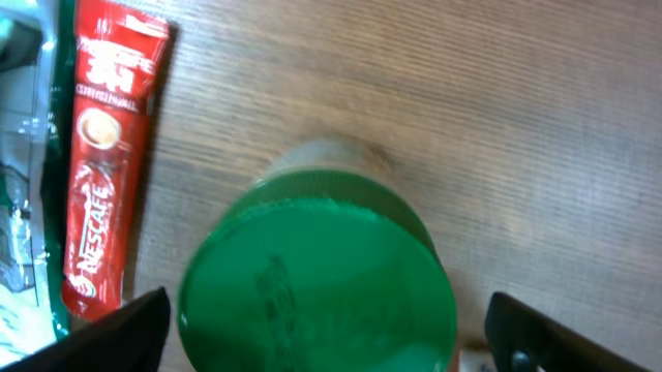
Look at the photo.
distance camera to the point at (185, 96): 5.8 inches.
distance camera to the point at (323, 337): 3.0 inches.
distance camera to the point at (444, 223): 6.2 inches.
